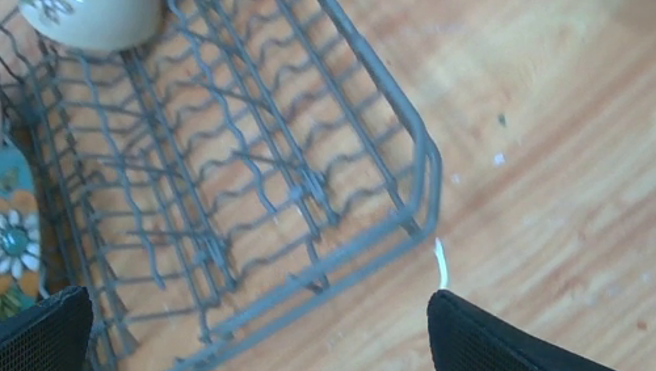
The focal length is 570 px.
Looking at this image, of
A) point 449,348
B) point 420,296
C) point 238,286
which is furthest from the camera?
point 238,286

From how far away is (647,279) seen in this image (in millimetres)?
300

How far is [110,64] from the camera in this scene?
1.662 ft

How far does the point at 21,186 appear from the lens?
14.82 inches

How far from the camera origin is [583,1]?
361 mm

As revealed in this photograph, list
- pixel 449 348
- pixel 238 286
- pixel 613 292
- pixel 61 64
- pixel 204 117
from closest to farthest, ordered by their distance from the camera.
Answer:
pixel 449 348
pixel 613 292
pixel 238 286
pixel 204 117
pixel 61 64

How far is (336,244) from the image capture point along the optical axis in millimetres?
367

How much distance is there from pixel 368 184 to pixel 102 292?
22.6cm

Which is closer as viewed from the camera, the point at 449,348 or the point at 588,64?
the point at 449,348

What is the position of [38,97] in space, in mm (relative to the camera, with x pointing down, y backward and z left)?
(-86, -525, 280)

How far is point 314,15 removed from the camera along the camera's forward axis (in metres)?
0.431

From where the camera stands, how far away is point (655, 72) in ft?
1.091

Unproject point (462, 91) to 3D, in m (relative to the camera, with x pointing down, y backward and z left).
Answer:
(-0.058, -0.371, -0.082)

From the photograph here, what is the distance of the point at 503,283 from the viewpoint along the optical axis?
0.323 metres

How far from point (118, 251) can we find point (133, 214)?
0.031 m

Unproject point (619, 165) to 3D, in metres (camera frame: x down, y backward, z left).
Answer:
(-0.010, -0.323, -0.154)

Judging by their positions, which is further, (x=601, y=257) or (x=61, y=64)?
(x=61, y=64)

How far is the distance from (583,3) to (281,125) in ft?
0.649

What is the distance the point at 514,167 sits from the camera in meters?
0.343

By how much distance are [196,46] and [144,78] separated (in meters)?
0.055

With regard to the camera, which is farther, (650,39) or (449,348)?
(650,39)

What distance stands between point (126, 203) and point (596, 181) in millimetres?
331

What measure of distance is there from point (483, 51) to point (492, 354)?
29.7cm
